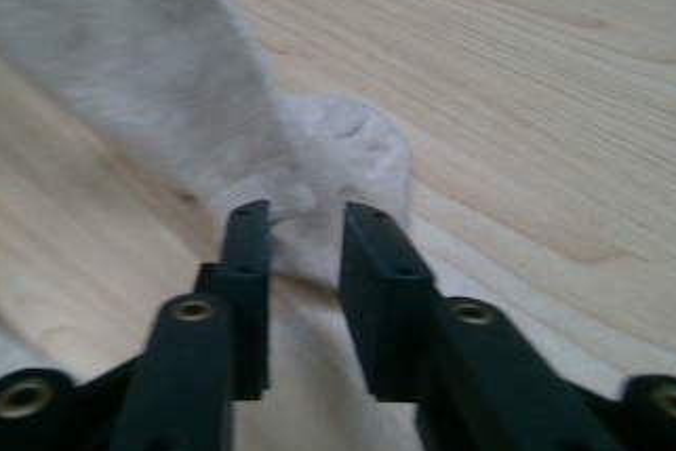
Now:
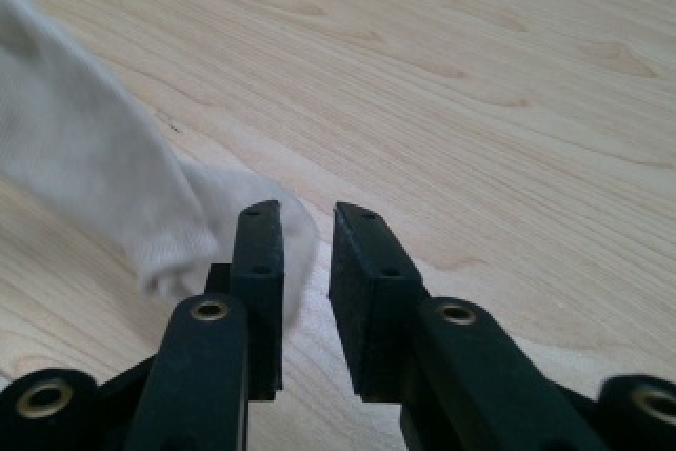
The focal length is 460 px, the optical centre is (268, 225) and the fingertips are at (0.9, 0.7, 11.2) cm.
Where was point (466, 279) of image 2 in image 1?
[612, 276]
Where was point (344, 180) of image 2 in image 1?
[448, 145]
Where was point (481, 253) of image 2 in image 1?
[634, 246]
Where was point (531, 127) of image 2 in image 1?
out of view
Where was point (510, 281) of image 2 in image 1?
out of view
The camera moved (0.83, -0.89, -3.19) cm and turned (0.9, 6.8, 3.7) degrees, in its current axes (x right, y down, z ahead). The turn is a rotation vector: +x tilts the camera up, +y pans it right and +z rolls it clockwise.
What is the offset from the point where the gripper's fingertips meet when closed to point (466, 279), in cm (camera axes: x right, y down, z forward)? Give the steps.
Same point in image 1: (612, 276)
Lens distortion: small
Without the rotation = (612, 276) rotated by (-0.9, -6.8, -3.7) degrees = (536, 260)
Disparity in x = 536 - 466 = 70 px
Pixels from centre = 536 - 268 = 268 px
Depth = (focal length * move right - pixels from centre * move ahead) / disparity = (460 * 0.83 - 268 * (-3.19)) / 70 = (381.8 - (-854.92)) / 70 = 1236.72 / 70 = 17.7 cm
Right of the camera = (x - centre x) * depth / focal length = (466 - 268) * 17.7 / 460 = 7.6 cm
Down from the camera = (y - centre y) * depth / focal length = (279 - 225) * 17.7 / 460 = 2.1 cm
Offset = (right, down, depth) - fingertips = (7.6, 2.1, 17.7) - (0.9, 0.7, 11.2) = (6.7, 1.4, 6.5) cm
Would the fingertips close on that exact spot? no
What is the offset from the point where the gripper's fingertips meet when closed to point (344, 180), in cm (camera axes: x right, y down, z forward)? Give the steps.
Same point in image 1: (448, 145)
Lens distortion: small
Without the rotation = (448, 145) rotated by (-0.9, -6.8, -3.7) degrees = (382, 146)
Disparity in x = 382 - 344 = 38 px
Pixels from centre = 382 - 268 = 114 px
Depth = (focal length * move right - pixels from centre * move ahead) / disparity = (460 * 0.83 - 114 * (-3.19)) / 38 = (381.8 - (-363.66)) / 38 = 745.46 / 38 = 19.6 cm
Right of the camera = (x - centre x) * depth / focal length = (344 - 268) * 19.6 / 460 = 3.2 cm
Down from the camera = (y - centre y) * depth / focal length = (180 - 225) * 19.6 / 460 = -1.9 cm
Offset = (right, down, depth) - fingertips = (3.2, -1.9, 19.6) - (0.9, 0.7, 11.2) = (2.3, -2.6, 8.4) cm
Would the fingertips close on that exact spot? no
